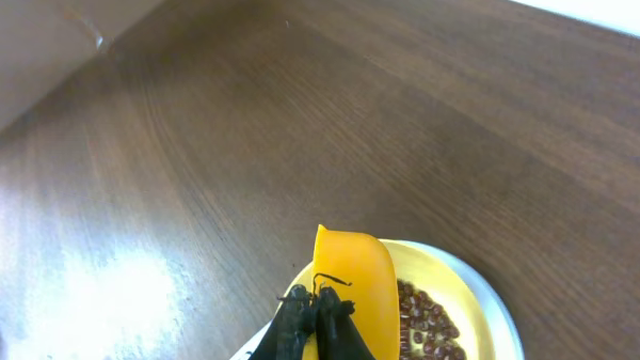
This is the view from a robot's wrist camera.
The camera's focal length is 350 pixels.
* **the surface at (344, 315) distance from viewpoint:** 7.5cm
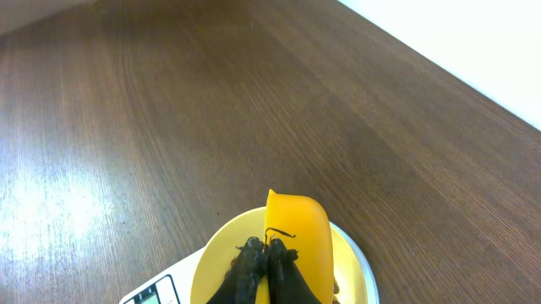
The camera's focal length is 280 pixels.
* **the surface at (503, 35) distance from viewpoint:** 29.6cm
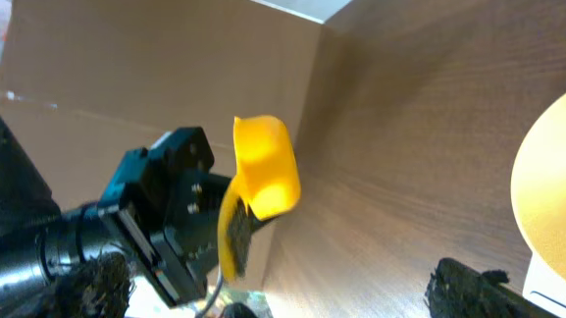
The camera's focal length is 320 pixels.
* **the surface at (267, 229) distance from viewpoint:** 95.2cm
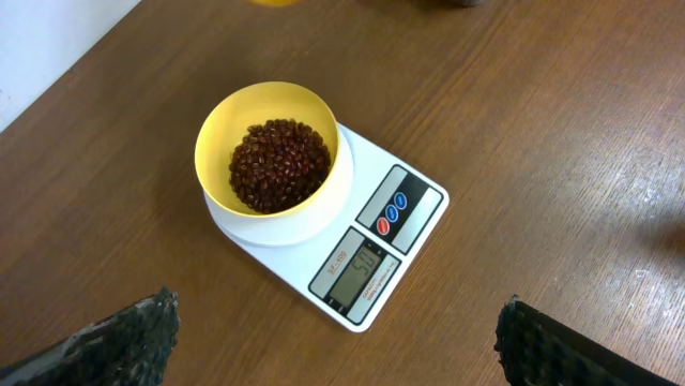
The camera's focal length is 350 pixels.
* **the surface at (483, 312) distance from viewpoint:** 30.3cm
